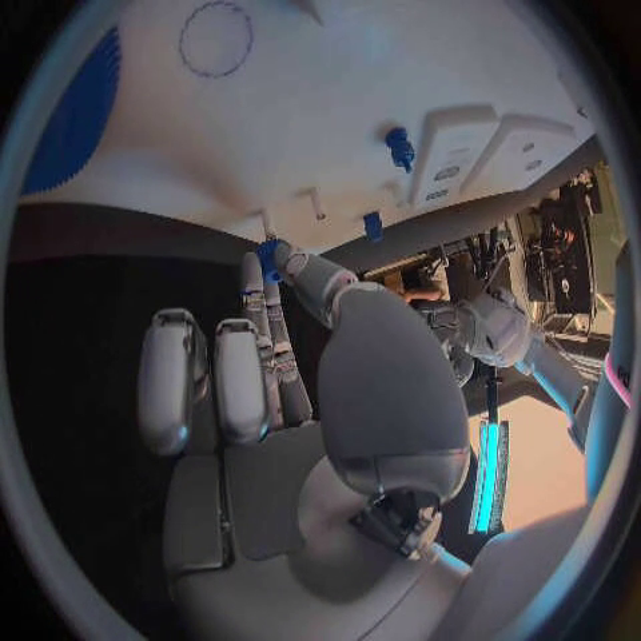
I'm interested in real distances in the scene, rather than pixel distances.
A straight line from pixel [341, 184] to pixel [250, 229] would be 8.1 cm long.
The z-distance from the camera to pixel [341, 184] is 12.4 cm.
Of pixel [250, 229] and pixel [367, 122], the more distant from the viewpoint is pixel [250, 229].
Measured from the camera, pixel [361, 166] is 10.7 cm away.
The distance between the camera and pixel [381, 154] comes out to 9.8 cm.
